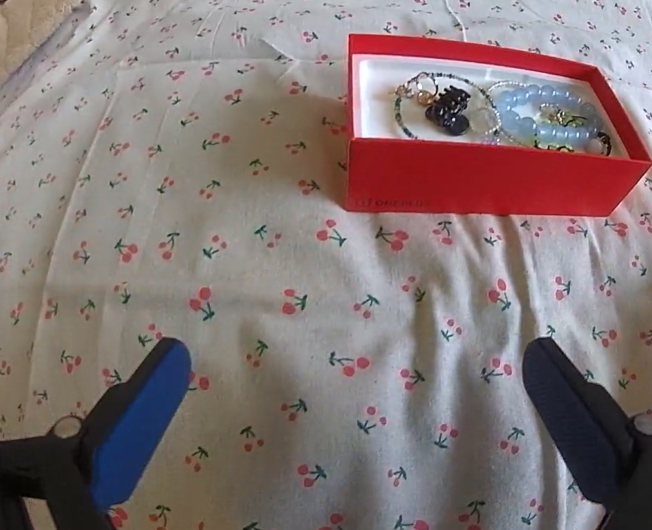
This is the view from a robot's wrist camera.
For the open red box located at (490, 183) and the surface at (133, 473), which is farther from the camera?
Answer:
open red box located at (490, 183)
what's the real distance the open red box located at (490, 183) to the cherry-print sheet located at (242, 225)
(in inches) Digits only.
Answer:
5.2
Say how far the surface at (249, 87) is from the surface at (622, 416). (in inches) Digits only.
Answer:
10.9
distance from camera to the surface at (622, 416), in inches? Digits only.
Answer:
2.5
In the actual world, the surface at (167, 228) is how far from the surface at (133, 473), in inches? Digits only.
Answer:
6.4
Could you estimate how far the cherry-print sheet located at (242, 225) is from the camera, in inches? Digits only.
Answer:
8.2
Distance of the surface at (249, 87) from the lens, in inches? Digits only.
Answer:
10.1
Out of the surface at (167, 228) and the surface at (477, 523), which one is the farther away?
Answer:
surface at (167, 228)
